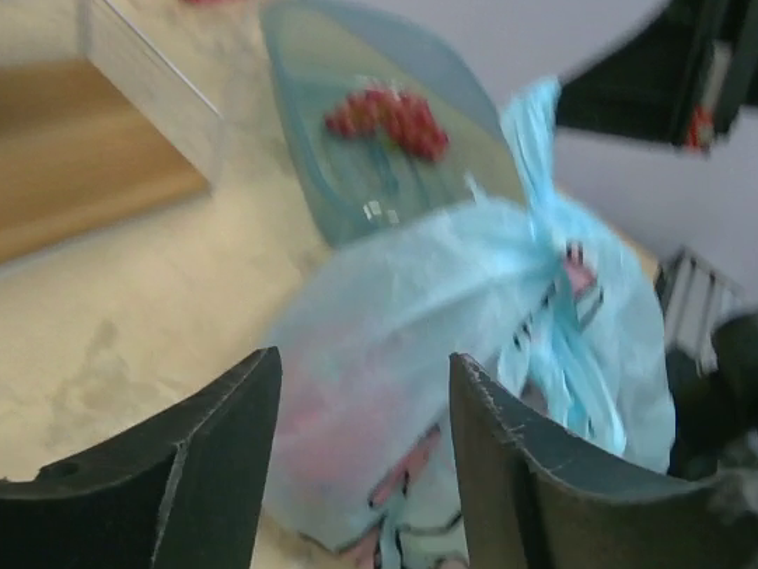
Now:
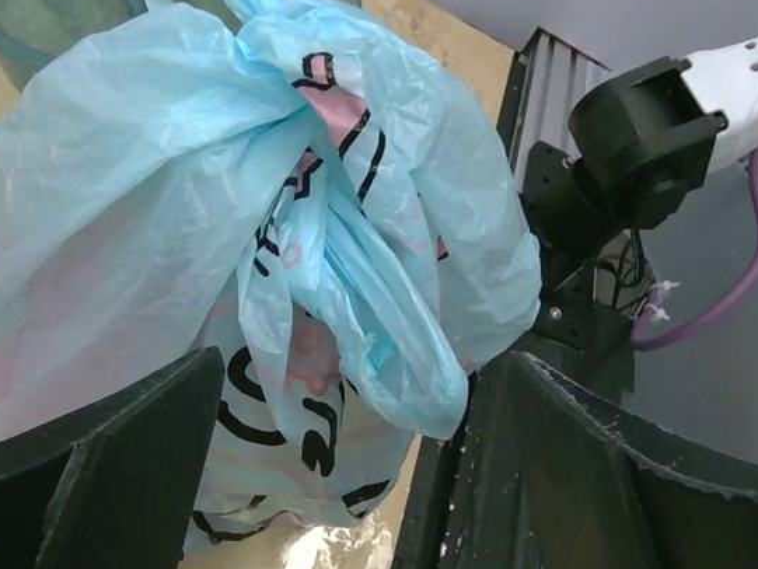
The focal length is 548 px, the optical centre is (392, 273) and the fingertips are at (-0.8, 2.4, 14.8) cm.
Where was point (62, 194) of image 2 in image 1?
[427, 290]
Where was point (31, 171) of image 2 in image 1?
[411, 277]
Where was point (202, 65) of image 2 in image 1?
[511, 236]
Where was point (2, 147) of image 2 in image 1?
[391, 261]
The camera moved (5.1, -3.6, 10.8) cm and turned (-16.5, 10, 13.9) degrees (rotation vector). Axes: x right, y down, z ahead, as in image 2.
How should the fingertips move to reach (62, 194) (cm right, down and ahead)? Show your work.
Same point in image 1: (427, 290)
Lens distortion: small
Corrected for the turn = (427, 290) rotated by (16.5, -10, -13.9) degrees = (314, 132)
Shift in x = 314 - 62 = 252 px
Pixels from centre = 314 - 392 = -78 px
Depth = (focal length * move right - pixels from centre * move ahead) / shift = (548 * 5.1 - (-78) * 10.8) / 252 = (2794.8 - (-842.4)) / 252 = 3637.2 / 252 = 14.4 cm
Right of the camera = (x - centre x) * depth / focal length = (62 - 392) * 14.4 / 548 = -8.7 cm
Down from the camera = (y - centre y) * depth / focal length = (194 - 273) * 14.4 / 548 = -2.1 cm
From the fingertips = (right, down, depth) - fingertips = (-8.7, -2.1, 14.4) - (-0.8, 2.4, 14.8) = (-7.9, -4.5, -0.4) cm
Would the fingertips close on that exact spot? no
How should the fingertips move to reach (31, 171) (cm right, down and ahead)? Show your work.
Same point in image 1: (411, 277)
Lens distortion: small
Corrected for the turn = (411, 277) rotated by (16.5, -10, -13.9) degrees = (294, 123)
Shift in x = 294 - 31 = 263 px
Pixels from centre = 294 - 392 = -98 px
Depth = (focal length * move right - pixels from centre * move ahead) / shift = (548 * 5.1 - (-98) * 10.8) / 263 = (2794.8 - (-1058.4)) / 263 = 3853.2 / 263 = 14.7 cm
Right of the camera ≈ -9.9 cm
Down from the camera ≈ -2.8 cm
From the fingertips = (right, down, depth) - fingertips = (-9.9, -2.8, 14.7) - (-0.8, 2.4, 14.8) = (-9.1, -5.2, -0.1) cm
Would the fingertips close on that exact spot? no
